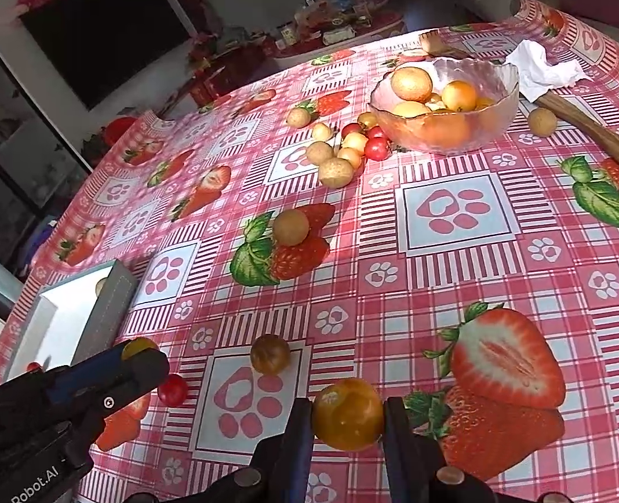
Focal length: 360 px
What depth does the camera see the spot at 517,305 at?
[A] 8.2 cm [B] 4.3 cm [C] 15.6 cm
[C] 15.6 cm
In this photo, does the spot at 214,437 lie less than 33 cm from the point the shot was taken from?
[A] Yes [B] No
[A] Yes
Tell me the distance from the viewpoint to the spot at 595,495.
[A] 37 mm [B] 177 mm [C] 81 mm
[C] 81 mm
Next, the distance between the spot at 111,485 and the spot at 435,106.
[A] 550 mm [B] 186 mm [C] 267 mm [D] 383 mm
[D] 383 mm
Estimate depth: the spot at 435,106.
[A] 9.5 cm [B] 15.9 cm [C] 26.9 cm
[C] 26.9 cm
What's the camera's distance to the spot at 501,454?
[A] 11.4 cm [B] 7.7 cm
[A] 11.4 cm
